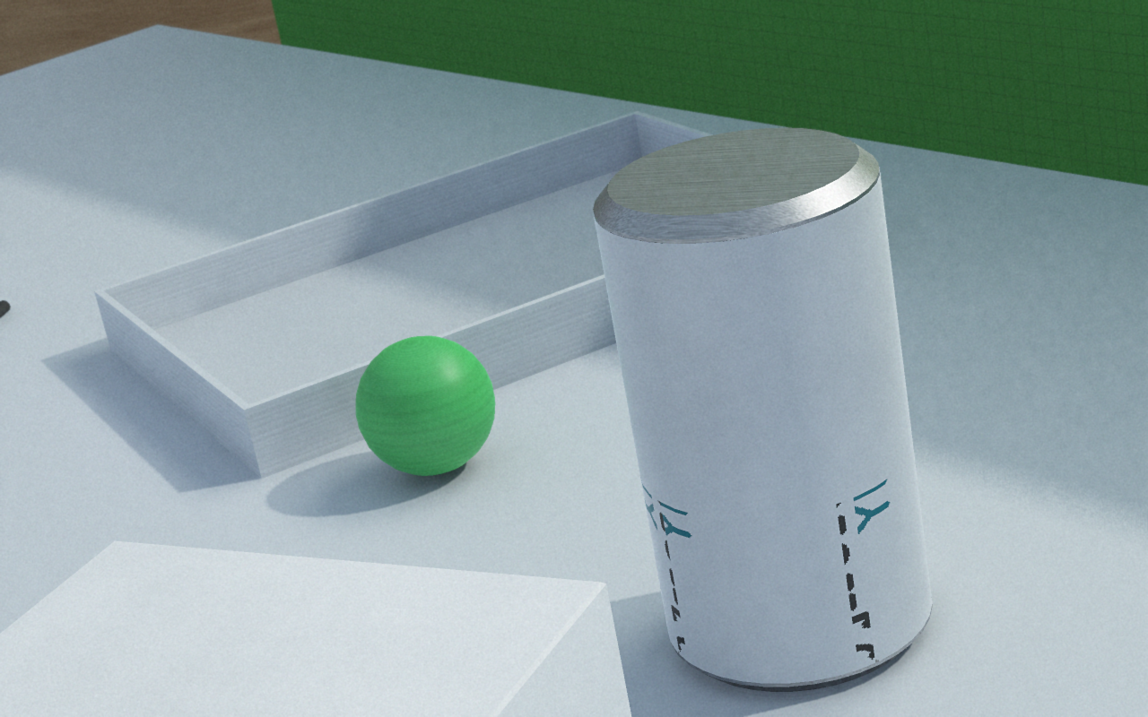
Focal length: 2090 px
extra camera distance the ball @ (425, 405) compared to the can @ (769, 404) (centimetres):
15.5
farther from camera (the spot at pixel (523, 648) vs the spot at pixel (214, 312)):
spot at pixel (214, 312)
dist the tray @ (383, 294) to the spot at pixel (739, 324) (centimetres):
35.3
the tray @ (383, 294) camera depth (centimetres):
79.2
